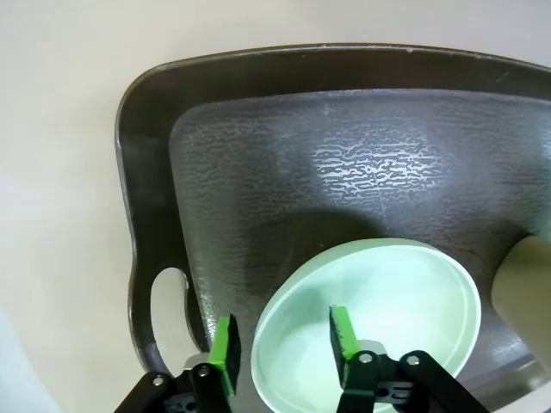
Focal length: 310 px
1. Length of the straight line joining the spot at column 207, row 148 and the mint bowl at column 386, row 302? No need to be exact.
~14 cm.
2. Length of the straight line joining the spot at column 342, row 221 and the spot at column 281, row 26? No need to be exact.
~11 cm.
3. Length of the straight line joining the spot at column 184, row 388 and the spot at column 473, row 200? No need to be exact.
~19 cm.
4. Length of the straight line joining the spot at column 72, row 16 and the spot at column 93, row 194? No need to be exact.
~11 cm.
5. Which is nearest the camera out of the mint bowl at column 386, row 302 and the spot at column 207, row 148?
The spot at column 207, row 148.
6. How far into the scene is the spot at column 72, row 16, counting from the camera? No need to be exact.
~13 cm.
